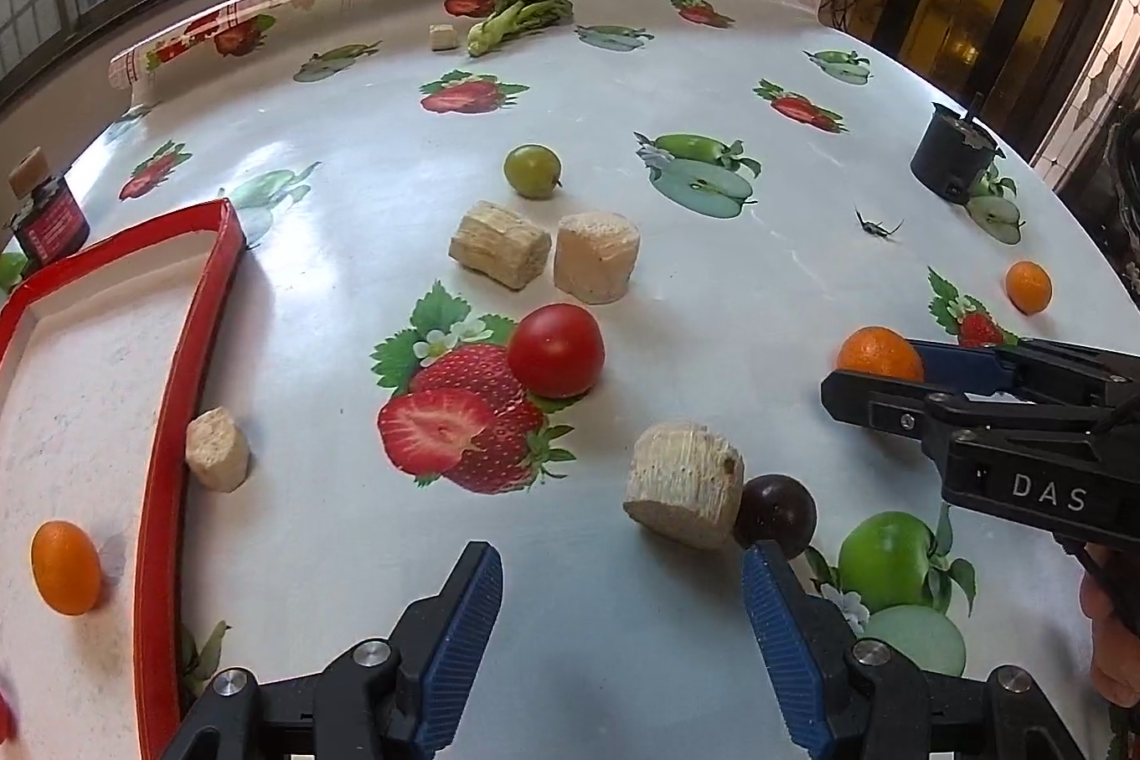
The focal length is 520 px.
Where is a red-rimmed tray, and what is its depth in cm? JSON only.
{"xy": [190, 388], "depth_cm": 14.3}
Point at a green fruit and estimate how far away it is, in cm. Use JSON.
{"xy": [533, 170], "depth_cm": 22.1}
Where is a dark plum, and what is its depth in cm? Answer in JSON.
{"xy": [776, 513], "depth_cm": 14.5}
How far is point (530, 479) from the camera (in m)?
0.163
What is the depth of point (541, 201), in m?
0.236
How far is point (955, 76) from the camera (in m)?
0.919
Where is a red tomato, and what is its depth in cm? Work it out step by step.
Location: (556, 349)
Edge pixels: (507, 360), (603, 343)
Size in pixels = √((603 − 507)² + (360 − 343)²) = 97 px
Physical size ≈ 3.2 cm
Depth = focal length × physical size ÷ size in pixels = 520 × 3.2 ÷ 97 = 17.2 cm
